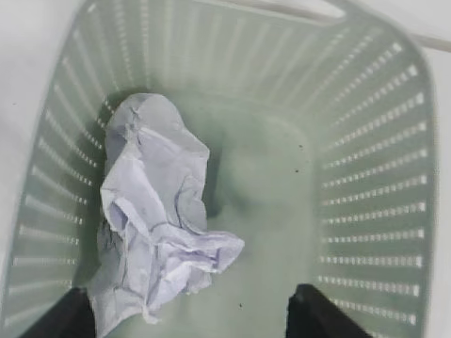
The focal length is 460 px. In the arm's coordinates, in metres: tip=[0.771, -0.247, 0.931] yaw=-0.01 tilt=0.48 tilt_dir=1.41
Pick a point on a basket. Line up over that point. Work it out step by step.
Basket: pixel (380, 183)
Spot straight below the gripper: (171, 270)
Gap right in the image ≈ 0.096 m
Gap up in the image ≈ 0.038 m
Image right, in the arm's axes = (cos(yaw), sin(yaw)) = (cos(-0.01), sin(-0.01)) = (1.000, -0.010)
Image up, in the arm's axes = (-sin(yaw), cos(yaw)) = (0.010, 1.000)
Move = gap right · image right + gap up · image up = 0.096 · (1.000, -0.010) + 0.038 · (0.010, 1.000) = (0.096, 0.037) m
Goal = tip + move = (0.771, -0.247) + (0.096, 0.037) = (0.867, -0.210) m
Length of the move = √(0.096² + 0.037²) = 0.103 m
Already lined up (within 0.02 m)? 0.103 ≥ 0.02, so no
